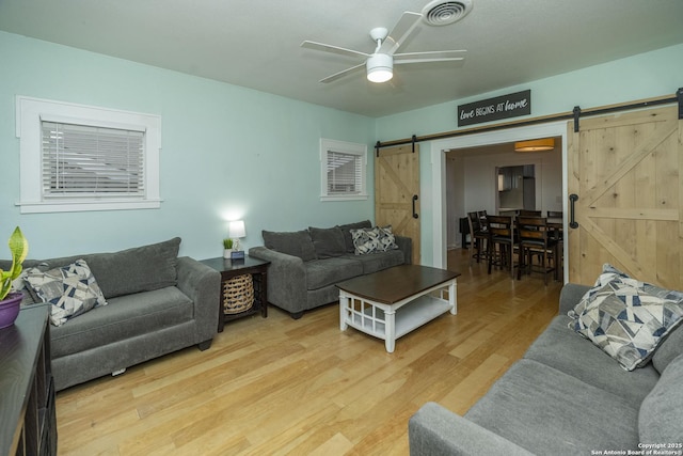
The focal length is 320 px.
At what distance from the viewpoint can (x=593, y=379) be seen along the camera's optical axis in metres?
1.48

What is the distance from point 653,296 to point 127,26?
154 inches

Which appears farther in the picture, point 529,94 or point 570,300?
point 529,94

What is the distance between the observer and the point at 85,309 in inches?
92.8

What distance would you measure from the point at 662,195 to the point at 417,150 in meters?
2.86

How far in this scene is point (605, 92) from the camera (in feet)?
11.1

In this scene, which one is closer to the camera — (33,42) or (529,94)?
(33,42)

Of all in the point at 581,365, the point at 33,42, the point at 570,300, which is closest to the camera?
the point at 581,365

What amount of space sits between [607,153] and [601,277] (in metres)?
2.14

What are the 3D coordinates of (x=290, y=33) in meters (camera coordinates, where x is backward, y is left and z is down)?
(-2.63, 0.42, -1.60)

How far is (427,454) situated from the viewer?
1006 millimetres

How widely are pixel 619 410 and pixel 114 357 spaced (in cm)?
294

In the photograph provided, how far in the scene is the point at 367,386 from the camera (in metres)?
2.24

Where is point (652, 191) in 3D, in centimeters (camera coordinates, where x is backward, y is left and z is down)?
(-316, -308, -36)

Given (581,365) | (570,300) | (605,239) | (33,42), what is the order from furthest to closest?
(605,239), (33,42), (570,300), (581,365)

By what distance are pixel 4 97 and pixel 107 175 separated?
2.86 ft

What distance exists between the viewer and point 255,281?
3.70 metres

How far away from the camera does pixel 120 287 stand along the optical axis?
275 centimetres

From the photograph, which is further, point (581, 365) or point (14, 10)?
point (14, 10)

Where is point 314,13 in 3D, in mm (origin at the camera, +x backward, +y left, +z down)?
(-2346, 200, -1577)

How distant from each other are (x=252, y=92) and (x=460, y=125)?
112 inches

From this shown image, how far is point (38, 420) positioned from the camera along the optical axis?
4.13 ft

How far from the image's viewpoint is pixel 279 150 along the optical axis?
14.1ft
